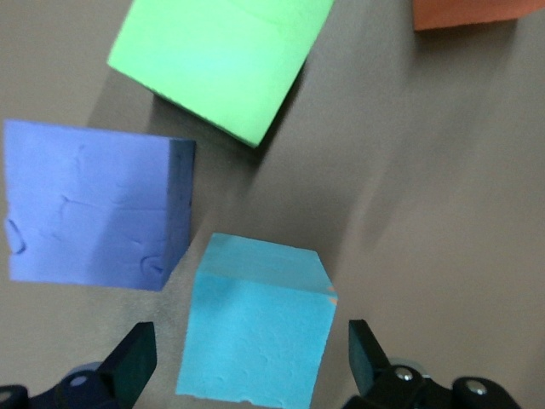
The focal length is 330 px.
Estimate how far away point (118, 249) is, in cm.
12.8
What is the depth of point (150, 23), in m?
0.111
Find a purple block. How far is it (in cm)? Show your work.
Location: (94, 209)
Opposite edges: (89, 284), (100, 130)
Apparent size = √((100 - 89)² + (284 - 130)²) = 154 px
Real size ≈ 6.1 cm
Distance from the camera = focal length × real size / apparent size = 330 × 6.1 / 154 = 13.1 cm
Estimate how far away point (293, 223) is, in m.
0.192
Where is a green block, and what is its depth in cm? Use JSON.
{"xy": [217, 64], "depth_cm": 11.5}
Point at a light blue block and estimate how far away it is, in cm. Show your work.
Location: (255, 332)
Opposite edges: (189, 311), (327, 337)
Apparent size = √((327 - 189)² + (337 - 311)²) = 140 px
Real size ≈ 6.0 cm
Distance from the camera = focal length × real size / apparent size = 330 × 6.0 / 140 = 14.1 cm
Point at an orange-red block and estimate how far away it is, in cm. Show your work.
Location: (468, 13)
Opposite edges: (413, 15), (524, 15)
Apparent size = 524 - 413 = 111 px
Real size ≈ 5.6 cm
Distance from the camera = focal length × real size / apparent size = 330 × 5.6 / 111 = 16.6 cm
